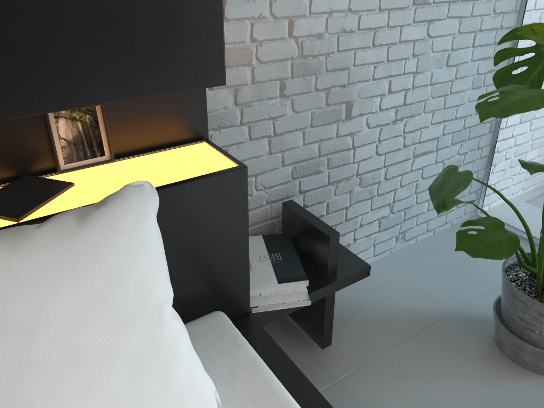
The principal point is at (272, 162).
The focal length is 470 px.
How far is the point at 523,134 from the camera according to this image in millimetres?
2112

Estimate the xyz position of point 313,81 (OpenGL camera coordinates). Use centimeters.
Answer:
(13, 26, -150)

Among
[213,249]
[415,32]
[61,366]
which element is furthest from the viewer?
[415,32]

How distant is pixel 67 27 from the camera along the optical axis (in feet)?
2.88

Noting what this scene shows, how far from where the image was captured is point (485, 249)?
56.1 inches

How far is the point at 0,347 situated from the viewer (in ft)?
2.18

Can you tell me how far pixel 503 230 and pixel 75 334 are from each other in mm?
1344

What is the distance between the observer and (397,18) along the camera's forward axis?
5.28 feet

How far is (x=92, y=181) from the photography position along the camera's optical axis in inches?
39.8

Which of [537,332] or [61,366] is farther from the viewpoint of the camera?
[537,332]

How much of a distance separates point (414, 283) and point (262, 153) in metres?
0.90

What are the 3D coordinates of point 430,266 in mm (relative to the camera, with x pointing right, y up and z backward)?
(675, -446, -2005)

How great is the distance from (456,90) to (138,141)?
136 centimetres

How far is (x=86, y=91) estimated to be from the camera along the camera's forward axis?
939 mm

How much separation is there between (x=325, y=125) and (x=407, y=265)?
2.66 feet

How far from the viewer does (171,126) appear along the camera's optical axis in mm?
1191

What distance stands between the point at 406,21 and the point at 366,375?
1.19 metres

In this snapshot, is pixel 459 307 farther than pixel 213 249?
Yes

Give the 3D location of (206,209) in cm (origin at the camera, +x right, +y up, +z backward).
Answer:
(-15, -11, -107)

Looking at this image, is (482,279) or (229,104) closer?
(229,104)

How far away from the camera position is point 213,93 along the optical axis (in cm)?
131

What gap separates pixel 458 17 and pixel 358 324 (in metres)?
1.21

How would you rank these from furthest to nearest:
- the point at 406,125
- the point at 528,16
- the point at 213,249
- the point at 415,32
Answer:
the point at 528,16 → the point at 406,125 → the point at 415,32 → the point at 213,249
